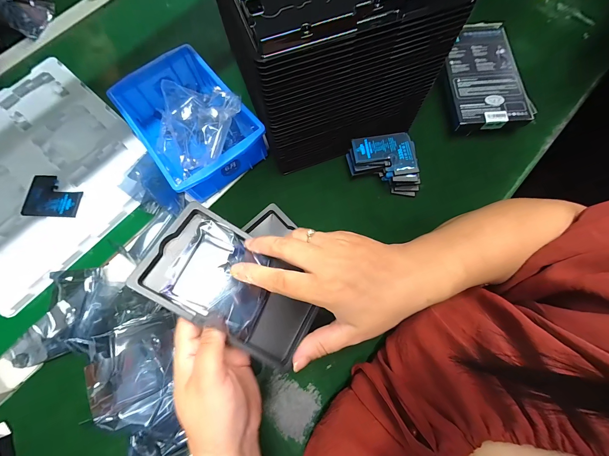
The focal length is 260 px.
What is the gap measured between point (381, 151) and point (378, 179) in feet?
0.12

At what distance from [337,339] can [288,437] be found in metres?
0.17

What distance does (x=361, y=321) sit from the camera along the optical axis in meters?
0.19

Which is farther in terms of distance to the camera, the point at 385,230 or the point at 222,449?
the point at 385,230

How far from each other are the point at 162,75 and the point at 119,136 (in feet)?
0.37

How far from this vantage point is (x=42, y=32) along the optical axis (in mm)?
478

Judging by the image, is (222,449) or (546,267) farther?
(546,267)

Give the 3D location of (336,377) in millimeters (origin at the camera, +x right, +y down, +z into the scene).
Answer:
(37, 170, 298)

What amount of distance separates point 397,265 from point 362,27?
0.20 meters

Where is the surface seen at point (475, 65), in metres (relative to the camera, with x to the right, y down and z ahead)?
(0.244, -0.231, 0.373)

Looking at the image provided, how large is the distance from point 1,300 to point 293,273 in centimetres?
40.2

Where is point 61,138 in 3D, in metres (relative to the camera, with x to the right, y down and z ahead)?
(-0.376, -0.139, 0.407)

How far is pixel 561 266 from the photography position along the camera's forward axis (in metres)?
0.22

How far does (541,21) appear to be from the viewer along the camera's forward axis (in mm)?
440

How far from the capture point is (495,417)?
0.18 meters

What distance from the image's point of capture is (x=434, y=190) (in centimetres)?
41.5

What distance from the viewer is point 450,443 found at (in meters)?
0.18

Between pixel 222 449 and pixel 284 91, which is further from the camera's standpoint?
pixel 284 91

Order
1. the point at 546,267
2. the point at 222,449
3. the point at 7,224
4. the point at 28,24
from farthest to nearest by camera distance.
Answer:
the point at 28,24 → the point at 7,224 → the point at 546,267 → the point at 222,449

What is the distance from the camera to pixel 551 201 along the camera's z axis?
0.896ft

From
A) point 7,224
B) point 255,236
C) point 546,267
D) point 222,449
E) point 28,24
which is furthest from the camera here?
point 28,24

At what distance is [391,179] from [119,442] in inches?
17.13

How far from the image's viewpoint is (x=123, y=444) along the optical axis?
284mm
